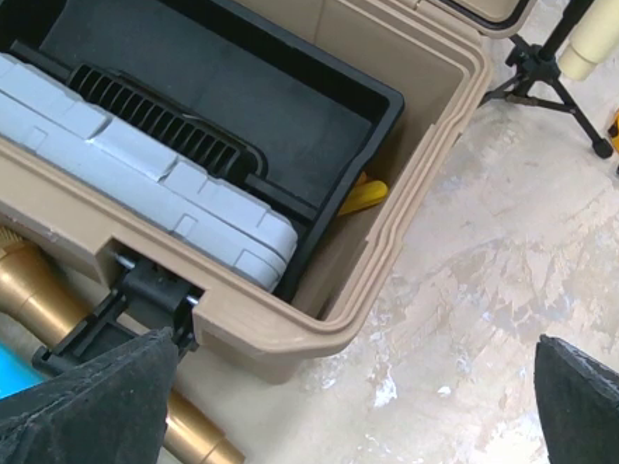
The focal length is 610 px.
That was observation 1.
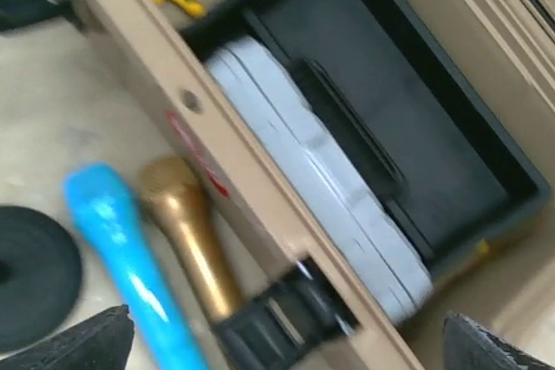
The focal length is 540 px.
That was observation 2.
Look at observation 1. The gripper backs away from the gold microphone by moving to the right.
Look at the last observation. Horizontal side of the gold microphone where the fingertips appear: right
